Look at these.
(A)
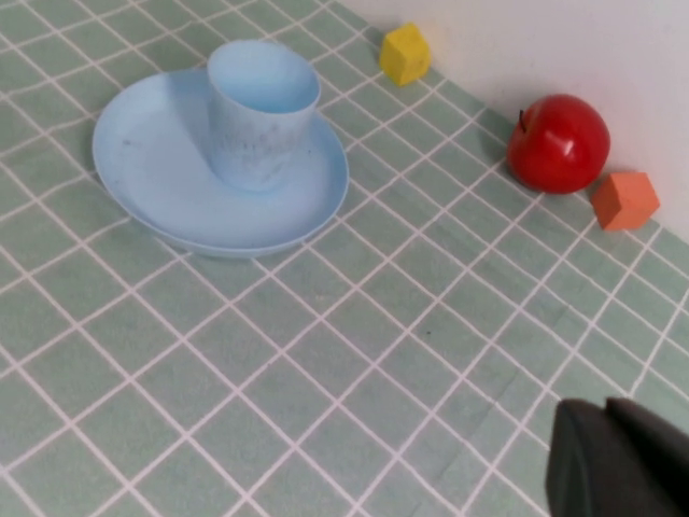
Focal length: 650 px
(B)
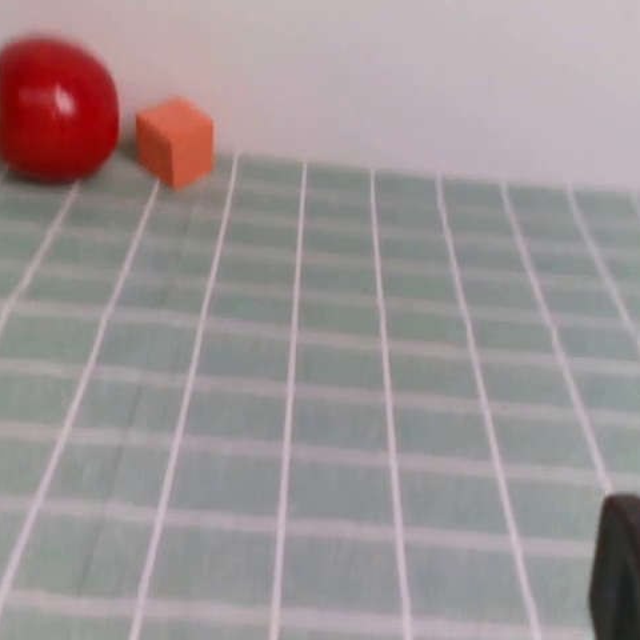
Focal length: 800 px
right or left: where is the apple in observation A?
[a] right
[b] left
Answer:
a
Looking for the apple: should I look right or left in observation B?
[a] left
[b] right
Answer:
a
